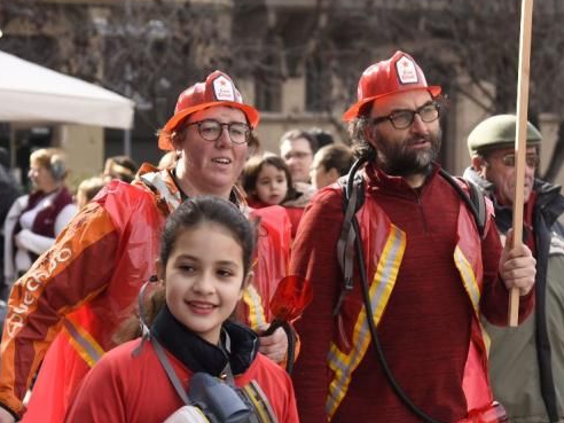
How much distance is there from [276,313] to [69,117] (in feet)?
31.9

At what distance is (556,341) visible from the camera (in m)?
6.26

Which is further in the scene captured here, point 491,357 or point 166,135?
point 491,357

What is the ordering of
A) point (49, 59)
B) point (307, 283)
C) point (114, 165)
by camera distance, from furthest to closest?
point (49, 59)
point (114, 165)
point (307, 283)

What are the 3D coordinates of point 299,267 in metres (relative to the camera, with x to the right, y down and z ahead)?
(0.05, 0.16, 4.64)

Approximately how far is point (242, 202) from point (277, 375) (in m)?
1.38

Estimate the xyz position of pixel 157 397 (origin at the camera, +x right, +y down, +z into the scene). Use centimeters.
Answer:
(-25, 38, 340)

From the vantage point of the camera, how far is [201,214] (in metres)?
3.60

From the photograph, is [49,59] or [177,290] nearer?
[177,290]

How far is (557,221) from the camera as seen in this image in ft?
21.4

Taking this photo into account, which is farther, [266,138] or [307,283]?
[266,138]

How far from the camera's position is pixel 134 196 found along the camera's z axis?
477 cm

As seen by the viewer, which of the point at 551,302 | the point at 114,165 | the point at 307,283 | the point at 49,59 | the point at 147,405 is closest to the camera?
the point at 147,405

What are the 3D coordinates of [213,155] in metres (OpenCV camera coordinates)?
(-0.19, -0.16, 4.74)

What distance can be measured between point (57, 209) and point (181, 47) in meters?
15.4

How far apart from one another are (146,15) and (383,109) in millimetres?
22721

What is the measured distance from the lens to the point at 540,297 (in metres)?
6.14

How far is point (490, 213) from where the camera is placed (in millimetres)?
4901

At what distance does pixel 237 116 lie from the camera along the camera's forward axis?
4824mm

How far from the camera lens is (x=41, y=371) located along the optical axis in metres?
4.88

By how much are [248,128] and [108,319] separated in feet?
2.25

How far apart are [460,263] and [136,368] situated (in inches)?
58.7

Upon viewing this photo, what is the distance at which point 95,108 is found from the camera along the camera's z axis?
46.5 feet
